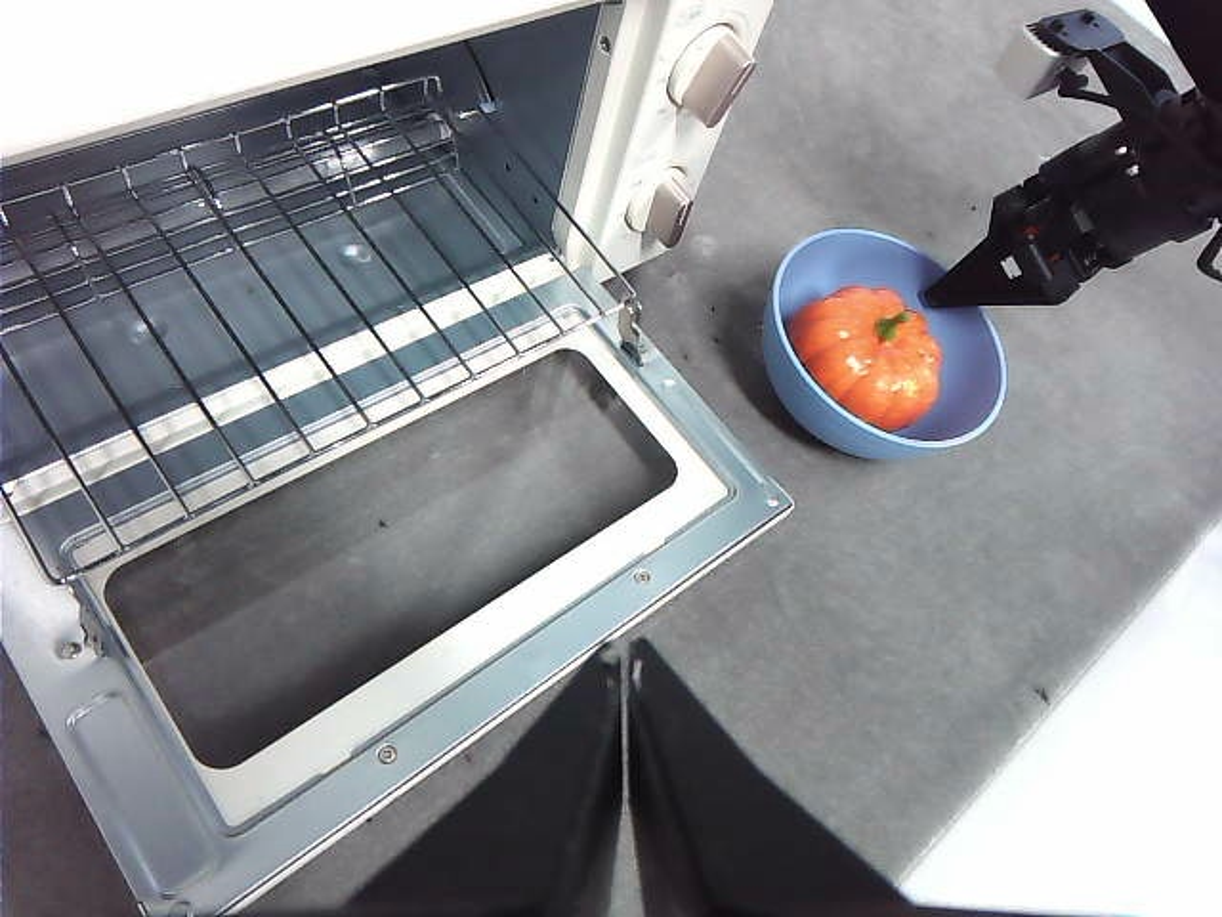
Is the blue bowl at pixel (x=833, y=258) more than 20 centimeters wide? (Y/N)

N.

left or right: which way should the orange pumpkin move to be centred horizontally in the shot?

left

If we moved the blue bowl at pixel (x=833, y=258) instead of the camera, which way sideways would it need to go to be horizontally centred in the photo?

left

